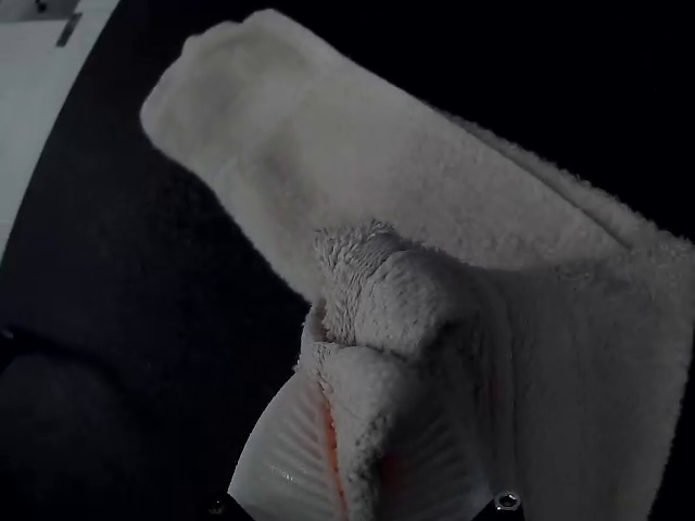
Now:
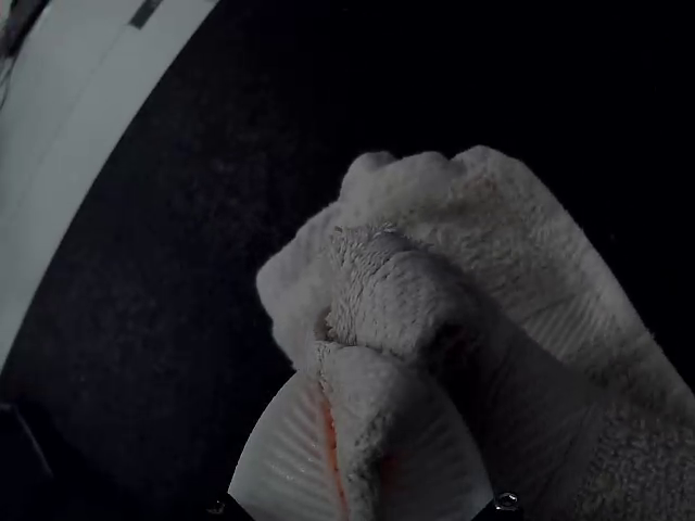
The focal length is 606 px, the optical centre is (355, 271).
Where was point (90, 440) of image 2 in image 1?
[53, 313]
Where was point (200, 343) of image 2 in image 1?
[121, 197]
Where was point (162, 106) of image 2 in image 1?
[87, 79]
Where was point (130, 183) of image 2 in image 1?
[70, 133]
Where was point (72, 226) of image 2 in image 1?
[30, 182]
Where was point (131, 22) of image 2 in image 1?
[58, 44]
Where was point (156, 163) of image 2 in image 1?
[87, 112]
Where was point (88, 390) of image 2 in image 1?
[49, 279]
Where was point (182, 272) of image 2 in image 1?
[108, 163]
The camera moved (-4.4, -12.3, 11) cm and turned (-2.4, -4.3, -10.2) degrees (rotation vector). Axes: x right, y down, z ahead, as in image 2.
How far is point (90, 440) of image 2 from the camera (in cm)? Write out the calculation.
Same point in image 1: (53, 313)
Lens distortion: too large to triangulate
Depth by eye: about 30.8 cm
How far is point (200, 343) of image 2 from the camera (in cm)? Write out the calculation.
Same point in image 1: (121, 197)
Lens distortion: too large to triangulate
Depth by eye: about 26.9 cm
